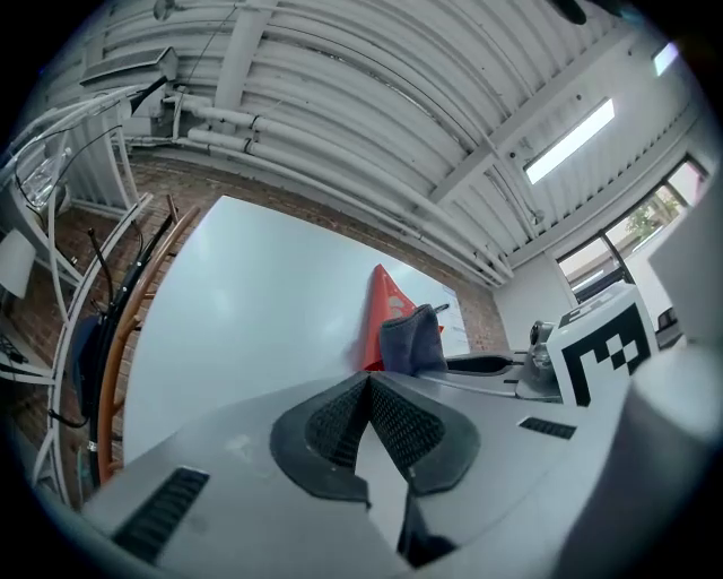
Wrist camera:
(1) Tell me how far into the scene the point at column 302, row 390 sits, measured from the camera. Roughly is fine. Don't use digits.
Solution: fourteen centimetres
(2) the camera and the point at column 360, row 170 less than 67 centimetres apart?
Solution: no
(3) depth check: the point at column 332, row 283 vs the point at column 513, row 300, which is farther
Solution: the point at column 513, row 300
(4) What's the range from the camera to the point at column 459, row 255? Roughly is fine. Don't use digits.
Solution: one hundred eighty centimetres
